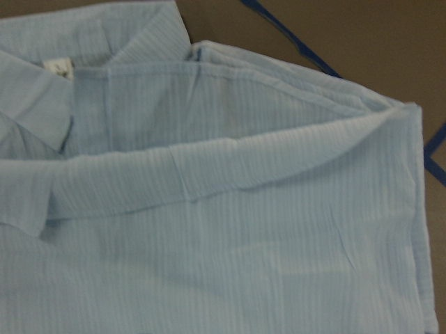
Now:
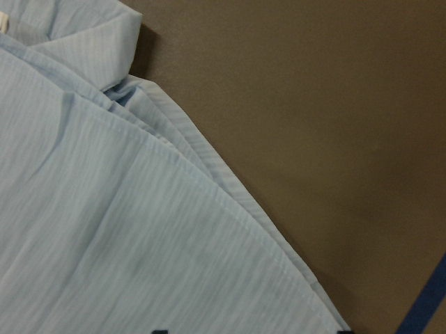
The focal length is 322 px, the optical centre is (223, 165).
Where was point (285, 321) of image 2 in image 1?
out of view
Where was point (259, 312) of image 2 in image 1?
out of view
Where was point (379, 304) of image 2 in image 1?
out of view
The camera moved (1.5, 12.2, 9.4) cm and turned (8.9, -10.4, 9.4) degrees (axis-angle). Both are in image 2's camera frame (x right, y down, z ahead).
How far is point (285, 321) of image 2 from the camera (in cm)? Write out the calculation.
Same point in image 1: out of view, so can't triangulate
Depth by eye ≈ 16.9 cm
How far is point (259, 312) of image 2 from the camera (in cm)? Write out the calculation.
Same point in image 1: out of view, so can't triangulate
Depth by eye ≈ 17.1 cm
